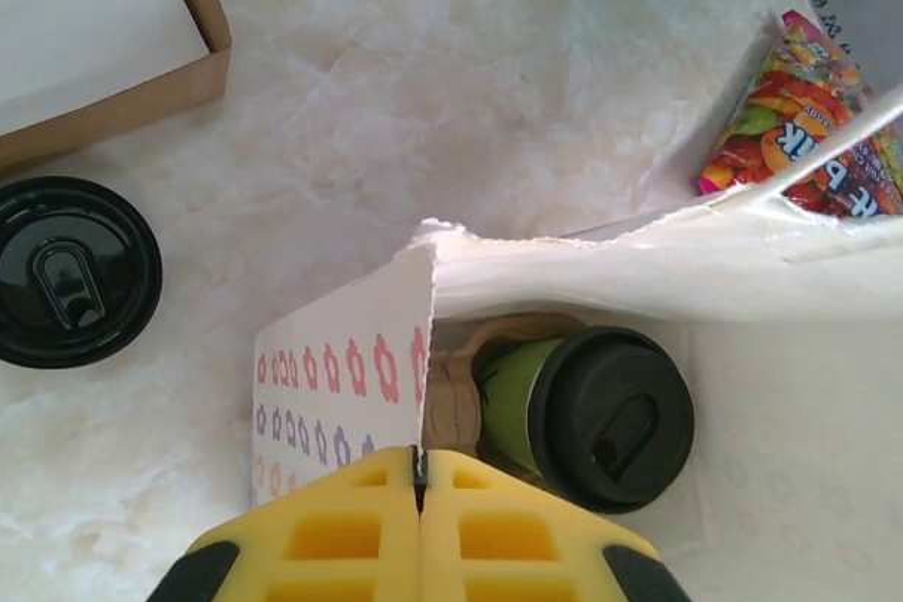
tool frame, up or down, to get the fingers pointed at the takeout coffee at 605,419 down
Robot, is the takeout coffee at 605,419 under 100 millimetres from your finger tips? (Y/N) N
